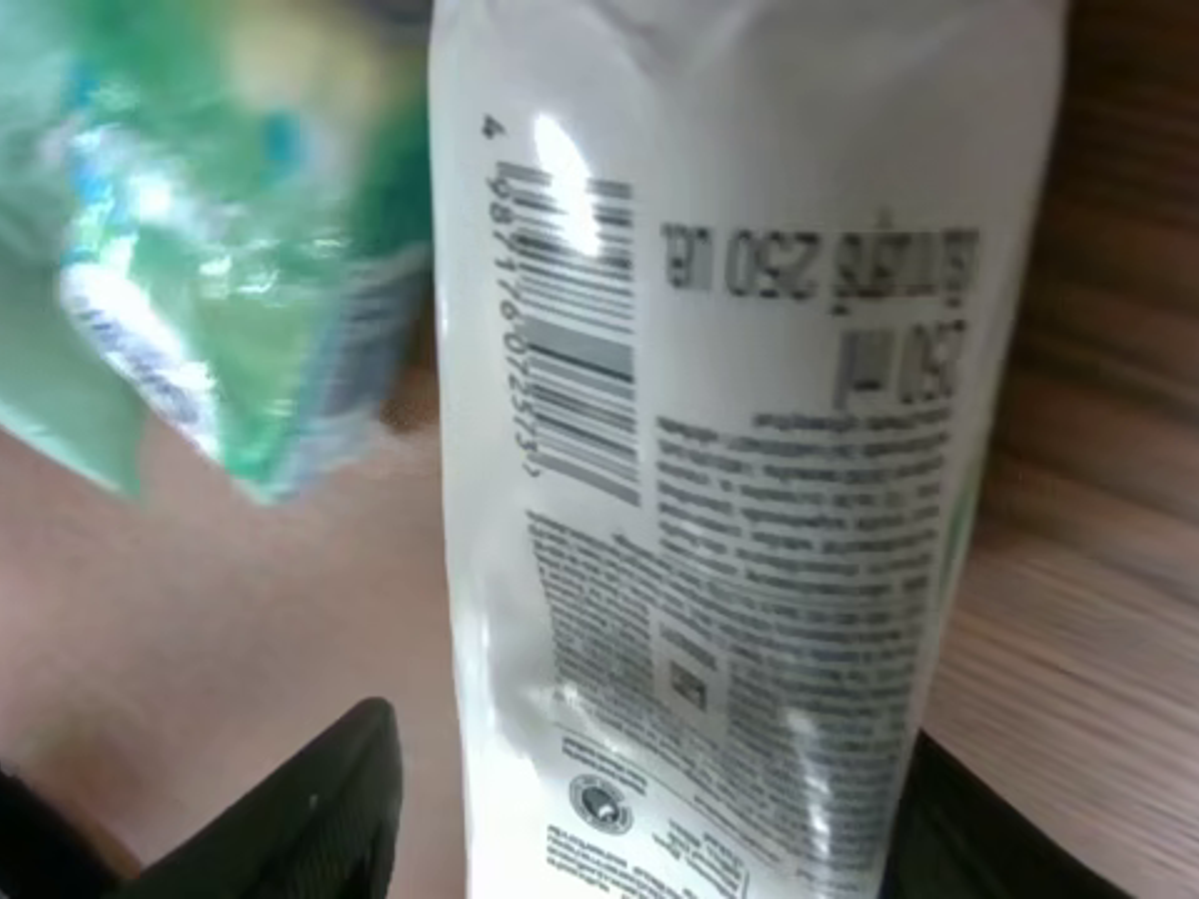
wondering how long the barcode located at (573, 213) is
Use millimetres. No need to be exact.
25 mm or so.
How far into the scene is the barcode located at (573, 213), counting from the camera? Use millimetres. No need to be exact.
I'd estimate 60 mm.
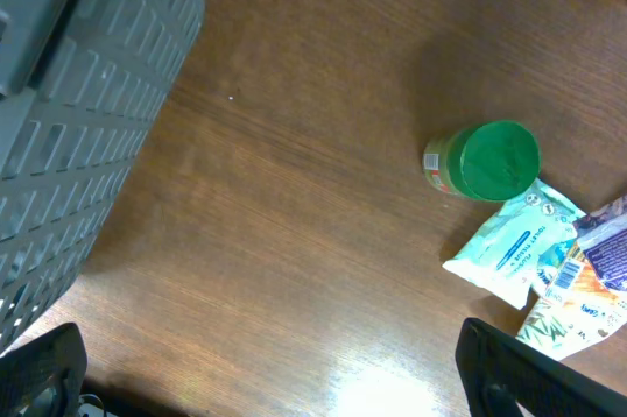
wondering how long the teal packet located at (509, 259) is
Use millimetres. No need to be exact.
114 mm or so.
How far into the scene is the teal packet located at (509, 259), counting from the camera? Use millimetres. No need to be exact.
I'd estimate 360 mm.
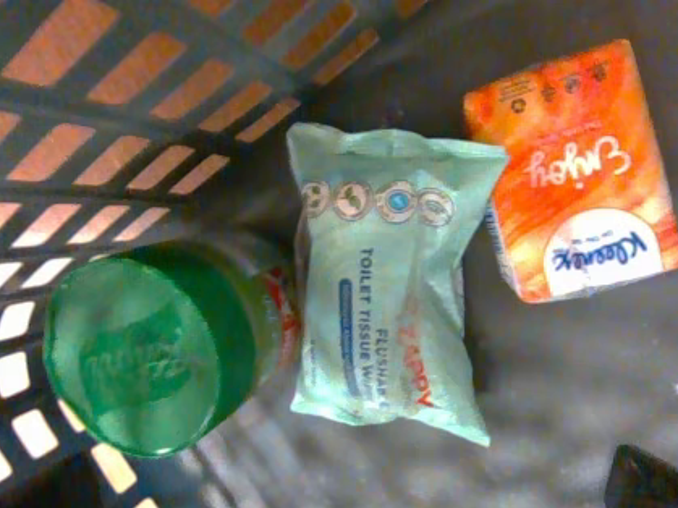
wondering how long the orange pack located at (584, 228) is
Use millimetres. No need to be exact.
78 mm or so.
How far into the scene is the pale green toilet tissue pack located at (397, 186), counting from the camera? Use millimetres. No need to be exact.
I'd estimate 180 mm.
